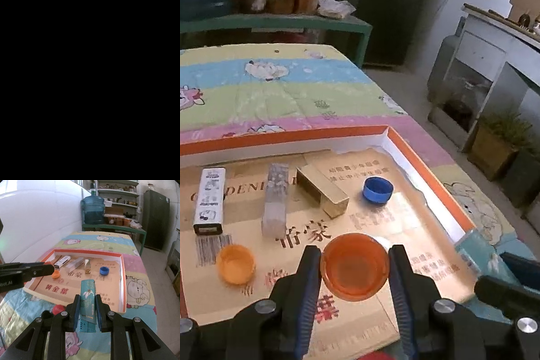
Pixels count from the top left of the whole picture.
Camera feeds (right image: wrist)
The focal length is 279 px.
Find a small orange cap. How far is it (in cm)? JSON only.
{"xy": [236, 263], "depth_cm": 18.9}
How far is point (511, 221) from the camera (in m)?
1.158
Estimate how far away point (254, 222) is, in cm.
22.9
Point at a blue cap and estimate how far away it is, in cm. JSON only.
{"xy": [378, 190], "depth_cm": 29.0}
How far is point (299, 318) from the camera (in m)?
0.077
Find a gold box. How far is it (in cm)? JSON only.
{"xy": [324, 191], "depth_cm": 25.3}
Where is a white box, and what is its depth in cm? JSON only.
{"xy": [208, 199], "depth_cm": 22.1}
